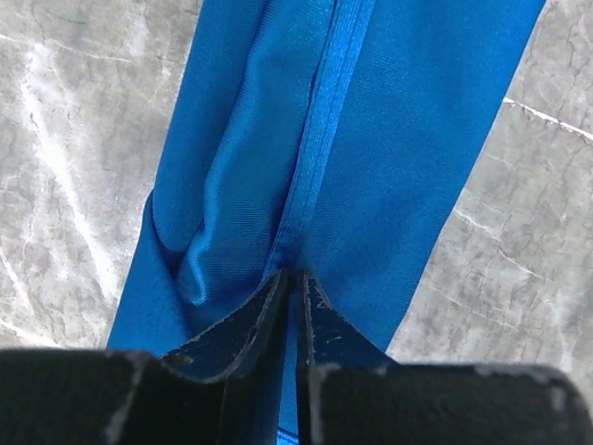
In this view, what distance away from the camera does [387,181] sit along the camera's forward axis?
14.1cm

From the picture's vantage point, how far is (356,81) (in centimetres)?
12.8

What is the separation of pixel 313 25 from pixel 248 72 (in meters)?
0.02

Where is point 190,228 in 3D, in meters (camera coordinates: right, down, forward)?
(-0.033, 0.002, 0.139)

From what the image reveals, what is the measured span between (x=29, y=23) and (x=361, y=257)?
0.12 meters

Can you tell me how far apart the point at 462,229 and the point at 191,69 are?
0.10 metres

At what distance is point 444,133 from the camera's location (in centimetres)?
13.8

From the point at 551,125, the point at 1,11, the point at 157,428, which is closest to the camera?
the point at 157,428

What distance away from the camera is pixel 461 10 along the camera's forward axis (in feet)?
0.41

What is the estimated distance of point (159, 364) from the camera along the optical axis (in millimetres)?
35

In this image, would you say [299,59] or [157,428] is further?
[299,59]

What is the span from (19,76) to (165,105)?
0.04m

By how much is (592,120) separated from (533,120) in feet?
0.07

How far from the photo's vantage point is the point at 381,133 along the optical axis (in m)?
0.14

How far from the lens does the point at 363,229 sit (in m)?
0.14

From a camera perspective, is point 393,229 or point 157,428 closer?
point 157,428

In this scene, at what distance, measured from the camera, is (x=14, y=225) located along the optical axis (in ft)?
0.48

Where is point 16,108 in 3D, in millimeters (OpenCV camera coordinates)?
(-83, -34, 133)

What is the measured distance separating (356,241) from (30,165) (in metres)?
0.10

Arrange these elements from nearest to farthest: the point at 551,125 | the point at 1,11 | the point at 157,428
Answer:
1. the point at 157,428
2. the point at 1,11
3. the point at 551,125

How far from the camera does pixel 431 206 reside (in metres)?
0.15

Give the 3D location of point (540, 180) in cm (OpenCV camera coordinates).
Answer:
(8.4, -1.5, 15.1)
